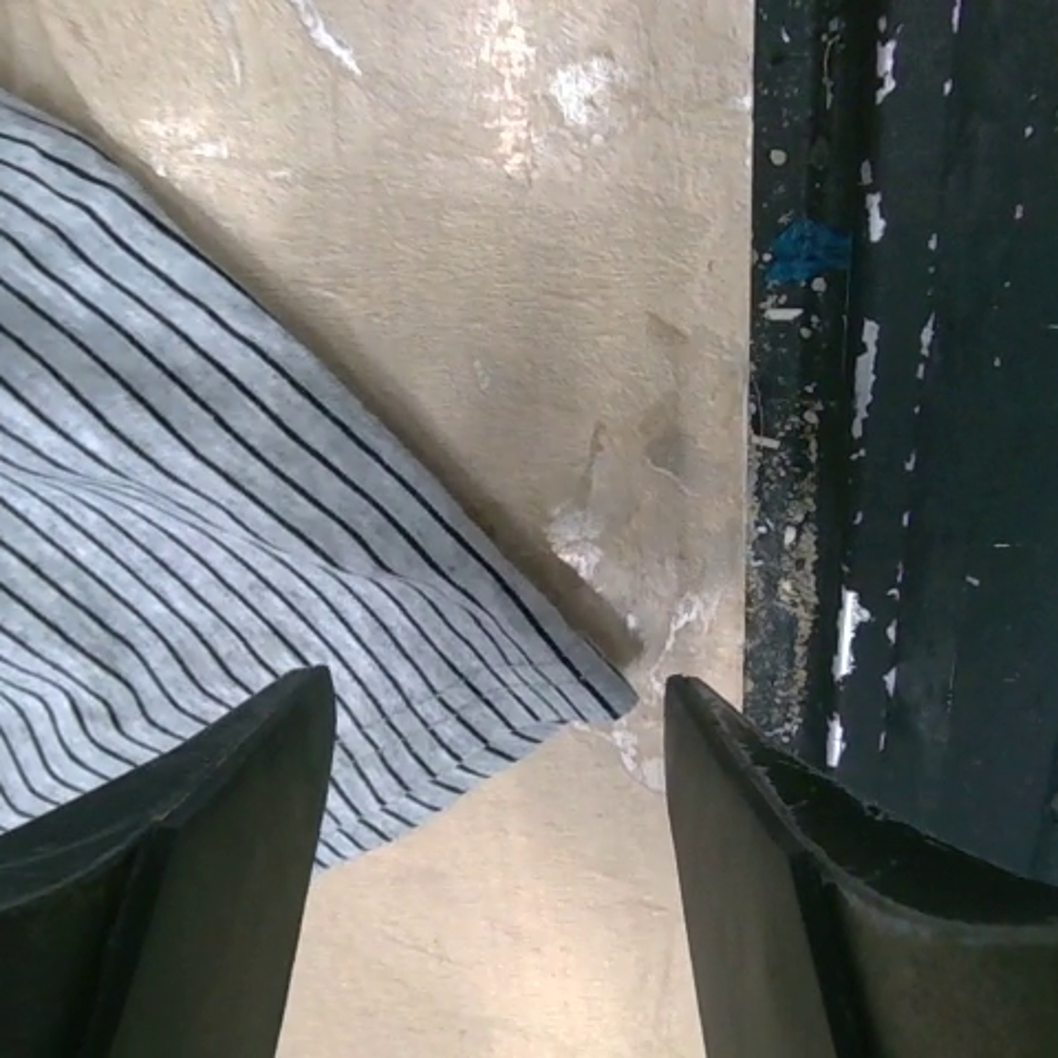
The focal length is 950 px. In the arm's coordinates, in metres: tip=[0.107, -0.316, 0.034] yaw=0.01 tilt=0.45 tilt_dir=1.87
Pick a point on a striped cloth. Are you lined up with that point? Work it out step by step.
Striped cloth: pixel (7, 505)
Where the gripper would land: (521, 612)
Offset right in the image ≈ -0.093 m
Offset up in the image ≈ 0.016 m
Image right, in the arm's axes = (cos(yaw), sin(yaw)) = (cos(0.01), sin(0.01)) = (1.000, 0.010)
Image up, in the arm's axes = (-sin(yaw), cos(yaw)) = (-0.010, 1.000)
Move = offset right · image right + offset up · image up = -0.093 · (1.000, 0.010) + 0.016 · (-0.010, 1.000) = (-0.093, 0.015) m
Goal = tip + move = (0.107, -0.316) + (-0.093, 0.015) = (0.014, -0.301) m
Distance to move = √((-0.093)² + 0.015²) = 0.094 m
Lined up (within 0.02 m)? 0.094 ≥ 0.02, so no
